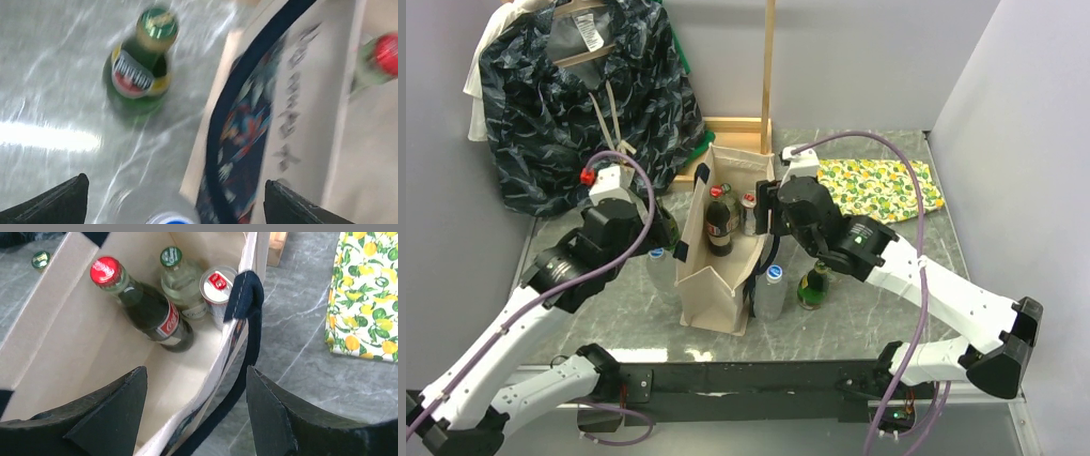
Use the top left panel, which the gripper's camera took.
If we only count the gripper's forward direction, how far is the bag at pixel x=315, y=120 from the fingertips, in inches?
2.4 in
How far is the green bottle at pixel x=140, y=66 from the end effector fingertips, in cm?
13.9 cm
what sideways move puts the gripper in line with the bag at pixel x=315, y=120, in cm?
8.4 cm right
